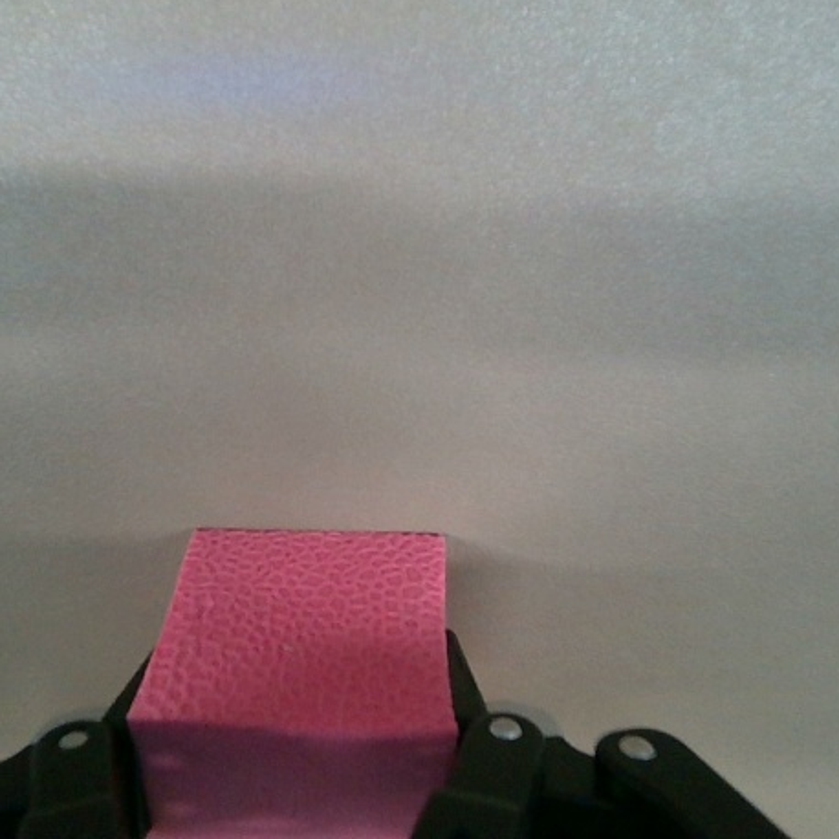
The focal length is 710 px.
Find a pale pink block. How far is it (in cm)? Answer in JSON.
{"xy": [292, 711], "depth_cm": 11.3}
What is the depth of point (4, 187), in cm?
14.0
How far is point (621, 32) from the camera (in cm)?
12.8
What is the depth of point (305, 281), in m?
0.145
